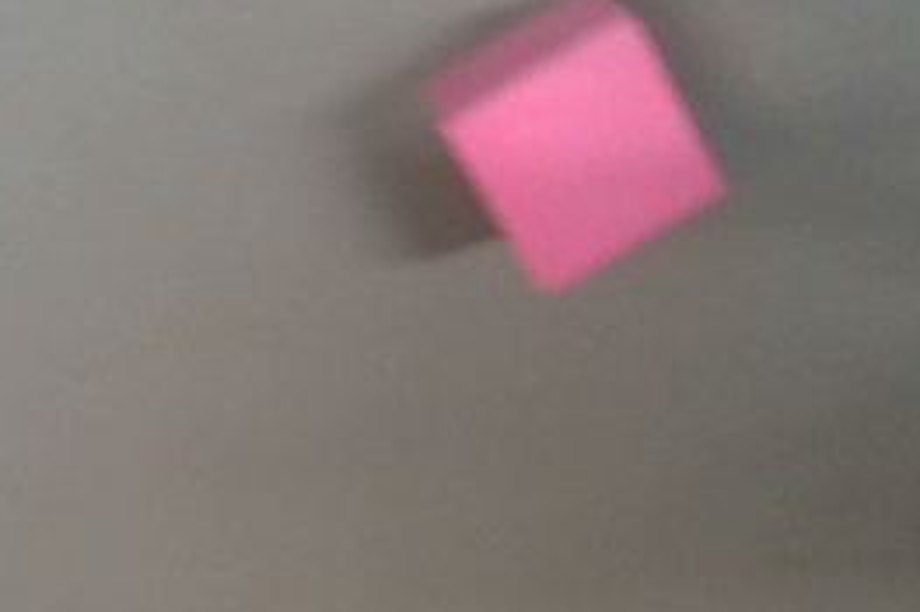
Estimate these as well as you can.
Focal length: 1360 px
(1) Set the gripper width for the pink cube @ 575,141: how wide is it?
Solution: Maybe 0.061 meters.
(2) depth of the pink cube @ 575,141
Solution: Maybe 0.380 meters.
